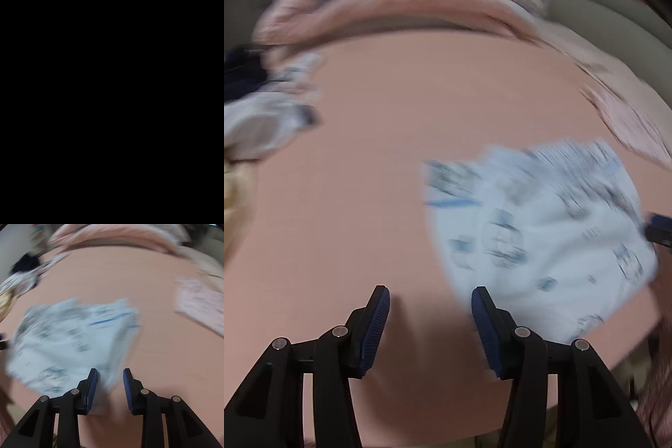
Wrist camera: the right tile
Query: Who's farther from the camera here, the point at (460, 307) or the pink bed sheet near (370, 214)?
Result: pink bed sheet near (370, 214)
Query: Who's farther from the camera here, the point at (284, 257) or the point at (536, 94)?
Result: point at (536, 94)
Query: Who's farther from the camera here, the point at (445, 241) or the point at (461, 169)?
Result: point at (461, 169)
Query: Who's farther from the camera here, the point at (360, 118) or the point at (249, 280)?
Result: point at (360, 118)
